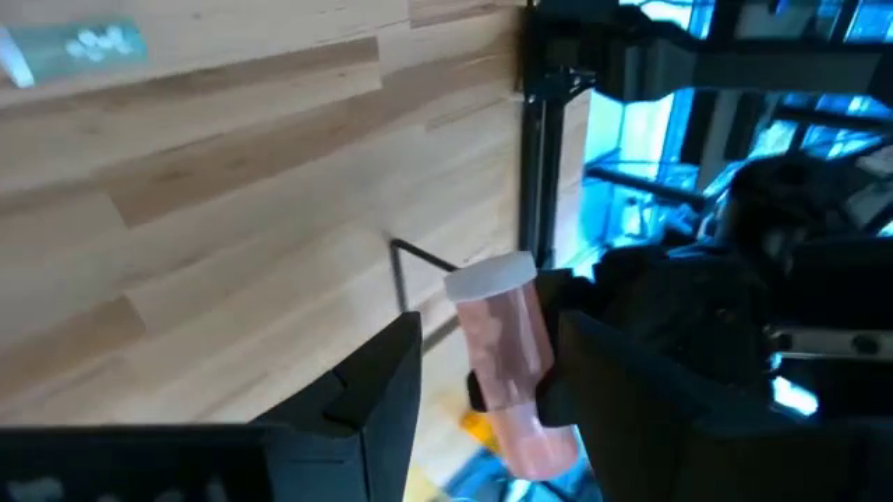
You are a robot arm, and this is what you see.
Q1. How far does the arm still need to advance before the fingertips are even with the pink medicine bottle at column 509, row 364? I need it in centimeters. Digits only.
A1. 2.3

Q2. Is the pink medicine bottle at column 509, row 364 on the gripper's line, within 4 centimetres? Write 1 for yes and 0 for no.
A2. 1

